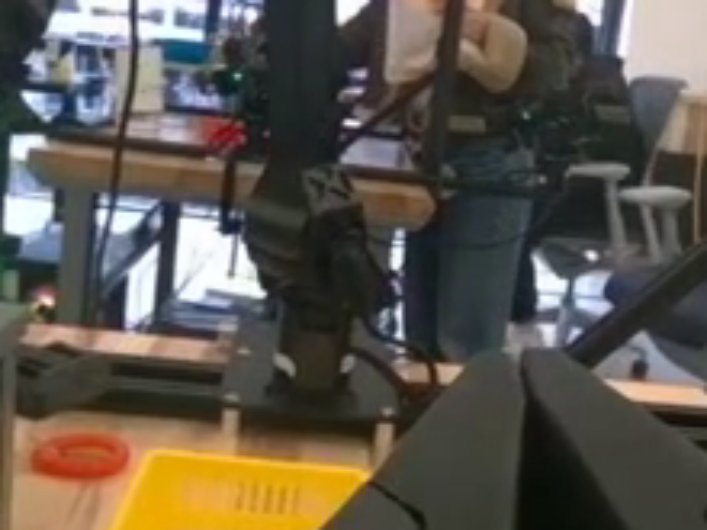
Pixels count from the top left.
### Which one's further back, the spot at 162,371 or the spot at 271,480?
spot at 162,371

### I'd like the distance from the camera to the spot at 261,265. (in mm) Digits only.
733

### depth check: the spot at 480,181 beyond the spot at 490,525? Reply YES or NO.
YES

### Estimate the distance from the camera to the spot at 30,454. (in mm) Digits only.
658

### Estimate depth: the spot at 332,300. (in mm) Digits only.
732

